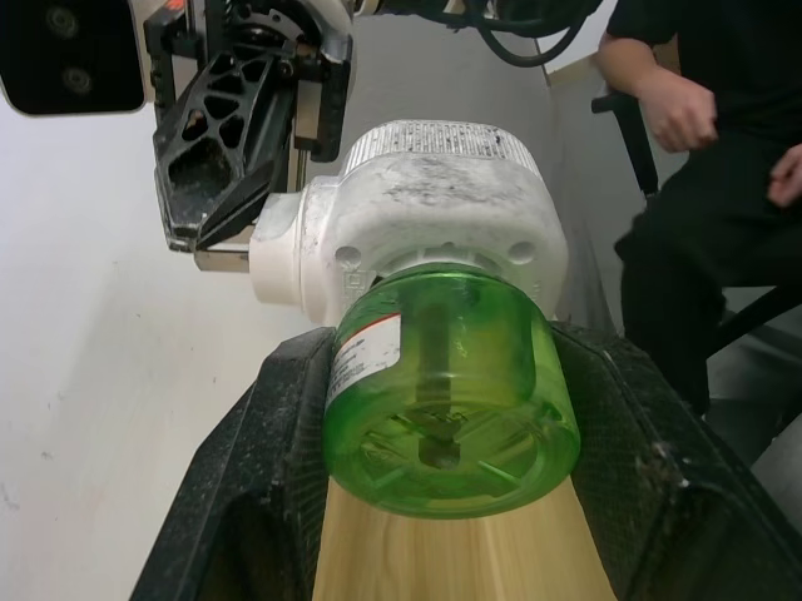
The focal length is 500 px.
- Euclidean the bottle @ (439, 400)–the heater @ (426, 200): 4.1 centimetres
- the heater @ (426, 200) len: 8.3 centimetres
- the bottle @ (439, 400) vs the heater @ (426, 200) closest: the bottle
